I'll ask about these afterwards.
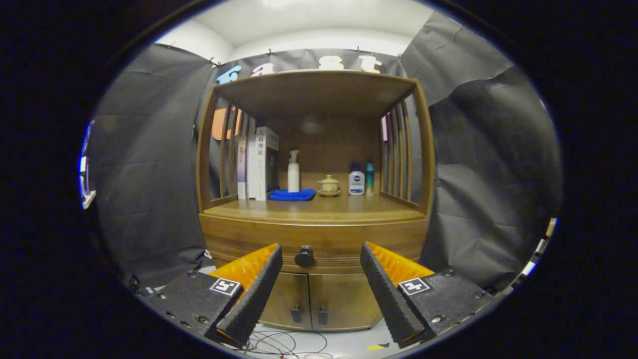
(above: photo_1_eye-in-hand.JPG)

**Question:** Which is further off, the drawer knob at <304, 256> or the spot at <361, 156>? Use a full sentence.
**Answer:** In this photo, of the drawer knob at <304, 256> and the spot at <361, 156>, the more distant one is the spot at <361, 156>.

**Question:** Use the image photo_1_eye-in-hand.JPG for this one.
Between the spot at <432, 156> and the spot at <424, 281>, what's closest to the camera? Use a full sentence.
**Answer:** Comparing how far the spot at <432, 156> and the spot at <424, 281> are from the camera, the nearer is the spot at <424, 281>.

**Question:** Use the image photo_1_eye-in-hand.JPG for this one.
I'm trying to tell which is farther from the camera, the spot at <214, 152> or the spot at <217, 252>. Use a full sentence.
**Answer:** Between the spot at <214, 152> and the spot at <217, 252>, the more distant from the lens is the spot at <214, 152>.

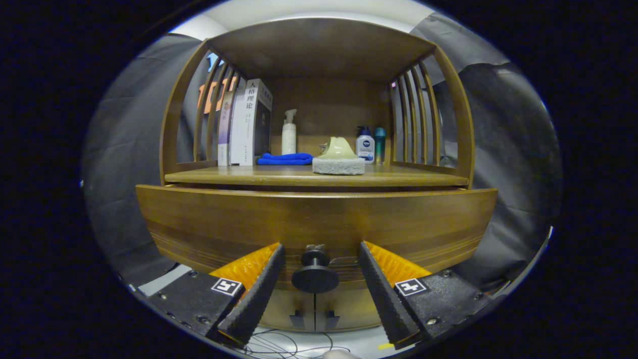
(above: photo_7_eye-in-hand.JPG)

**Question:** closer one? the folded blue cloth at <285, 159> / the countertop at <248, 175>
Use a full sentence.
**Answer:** In this photo, of the folded blue cloth at <285, 159> and the countertop at <248, 175>, the one closer to the camera is the countertop.

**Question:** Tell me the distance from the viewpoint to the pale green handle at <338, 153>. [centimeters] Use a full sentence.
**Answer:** The picture puts the pale green handle at <338, 153> at a depth of 21.0 cm.

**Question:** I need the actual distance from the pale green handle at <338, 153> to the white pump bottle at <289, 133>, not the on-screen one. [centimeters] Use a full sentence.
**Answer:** The vector from the pale green handle at <338, 153> to the white pump bottle at <289, 133> has a length of 31.9 cm.

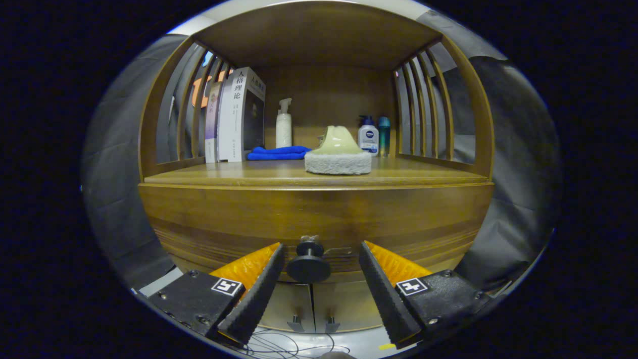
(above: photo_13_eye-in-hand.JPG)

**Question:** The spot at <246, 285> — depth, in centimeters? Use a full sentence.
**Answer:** The distance from the camera to the spot at <246, 285> is 7.0 cm.

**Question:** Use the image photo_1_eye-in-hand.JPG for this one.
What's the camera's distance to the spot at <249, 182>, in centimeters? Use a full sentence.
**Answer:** Relative to the camera, the spot at <249, 182> sits at a depth of 51.1 cm.

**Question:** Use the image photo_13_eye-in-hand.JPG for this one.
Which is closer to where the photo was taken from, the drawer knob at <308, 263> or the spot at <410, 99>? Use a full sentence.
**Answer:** Looking at the drawer knob at <308, 263> and the spot at <410, 99>, what sits nearer the lens is the drawer knob at <308, 263>.

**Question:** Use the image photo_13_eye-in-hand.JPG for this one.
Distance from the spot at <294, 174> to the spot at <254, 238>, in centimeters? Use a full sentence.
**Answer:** The spot at <254, 238> and the spot at <294, 174> sit about 8.6 cm from each other.

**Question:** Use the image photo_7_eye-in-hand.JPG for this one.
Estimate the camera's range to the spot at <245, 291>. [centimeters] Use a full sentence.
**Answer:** The picture puts the spot at <245, 291> at a depth of 6.3 cm.

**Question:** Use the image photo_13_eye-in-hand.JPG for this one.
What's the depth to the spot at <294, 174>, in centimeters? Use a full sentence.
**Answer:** The estimated depth of the spot at <294, 174> from the camera is 15.9 cm.

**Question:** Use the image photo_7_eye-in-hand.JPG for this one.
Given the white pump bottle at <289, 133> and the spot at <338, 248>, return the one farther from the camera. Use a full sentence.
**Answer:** Comparing the white pump bottle at <289, 133> with the spot at <338, 248>, the object at greater depth is the white pump bottle at <289, 133>.

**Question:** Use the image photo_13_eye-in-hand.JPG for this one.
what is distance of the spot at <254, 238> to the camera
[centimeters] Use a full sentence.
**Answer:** The spot at <254, 238> appears at a camera distance of 14.5 cm.

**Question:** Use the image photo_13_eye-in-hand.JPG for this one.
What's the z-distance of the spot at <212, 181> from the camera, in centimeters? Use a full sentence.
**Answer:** From where the picture was taken, the spot at <212, 181> is about 14.2 cm away.

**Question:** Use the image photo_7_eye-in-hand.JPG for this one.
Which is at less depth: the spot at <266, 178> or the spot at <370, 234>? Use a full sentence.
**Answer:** The nearer to the camera, of the spot at <266, 178> and the spot at <370, 234>, is the spot at <370, 234>.

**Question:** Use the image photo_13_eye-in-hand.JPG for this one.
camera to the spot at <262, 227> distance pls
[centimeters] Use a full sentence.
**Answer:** The spot at <262, 227> is at a depth of 14.2 cm.

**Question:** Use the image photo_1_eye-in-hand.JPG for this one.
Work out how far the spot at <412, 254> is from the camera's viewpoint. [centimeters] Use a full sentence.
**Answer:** Seen from the camera, the spot at <412, 254> lies at a depth of 29.0 cm.

